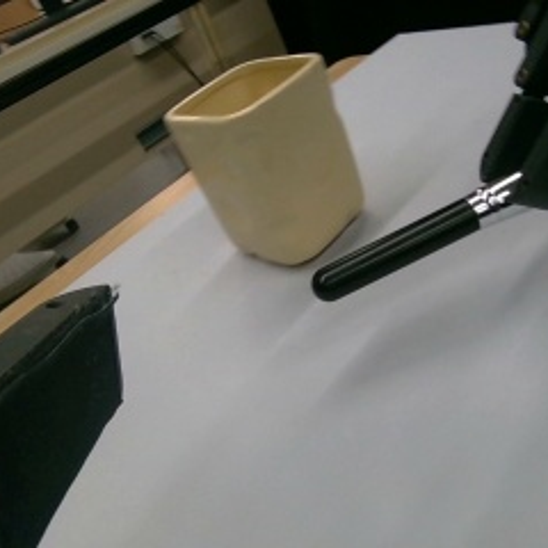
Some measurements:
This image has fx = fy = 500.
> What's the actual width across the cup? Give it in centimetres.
9.7
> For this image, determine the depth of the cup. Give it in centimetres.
27.4
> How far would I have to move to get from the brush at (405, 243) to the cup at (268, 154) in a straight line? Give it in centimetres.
9.9
